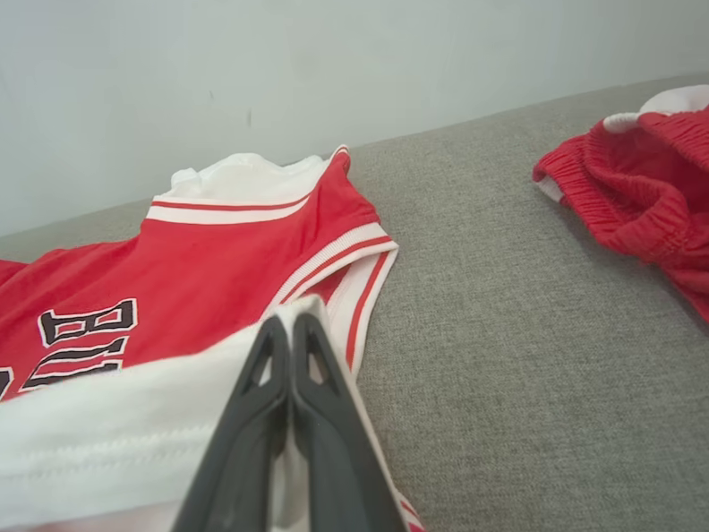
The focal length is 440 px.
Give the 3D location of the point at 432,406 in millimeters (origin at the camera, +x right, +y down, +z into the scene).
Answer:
(28, 50, 156)

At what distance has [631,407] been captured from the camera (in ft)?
0.474

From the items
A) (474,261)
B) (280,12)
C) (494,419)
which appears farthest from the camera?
(280,12)

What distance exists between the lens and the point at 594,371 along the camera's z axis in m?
0.156

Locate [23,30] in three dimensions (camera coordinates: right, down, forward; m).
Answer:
(-0.350, -0.252, 0.450)

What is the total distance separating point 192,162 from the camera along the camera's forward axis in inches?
20.96

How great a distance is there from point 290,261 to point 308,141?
0.332m

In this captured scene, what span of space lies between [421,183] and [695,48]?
1.249ft

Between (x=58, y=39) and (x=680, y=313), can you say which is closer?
(x=680, y=313)

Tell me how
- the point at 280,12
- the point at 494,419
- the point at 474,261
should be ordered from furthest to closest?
1. the point at 280,12
2. the point at 474,261
3. the point at 494,419

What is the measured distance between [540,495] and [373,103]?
17.46 inches

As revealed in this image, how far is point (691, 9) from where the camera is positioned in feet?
1.484

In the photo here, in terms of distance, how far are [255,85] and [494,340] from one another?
0.417 metres

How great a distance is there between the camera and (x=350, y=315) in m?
0.192

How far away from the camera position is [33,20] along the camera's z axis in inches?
17.56

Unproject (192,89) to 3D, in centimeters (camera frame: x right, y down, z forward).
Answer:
(-17.9, -19.4, 48.7)

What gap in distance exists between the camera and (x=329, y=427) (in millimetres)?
70

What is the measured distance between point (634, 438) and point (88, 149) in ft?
1.949

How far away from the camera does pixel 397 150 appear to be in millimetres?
334

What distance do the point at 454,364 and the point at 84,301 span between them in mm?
203

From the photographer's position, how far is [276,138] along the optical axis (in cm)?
51.9

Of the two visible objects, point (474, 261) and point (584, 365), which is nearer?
point (584, 365)

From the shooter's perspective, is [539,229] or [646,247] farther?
[539,229]
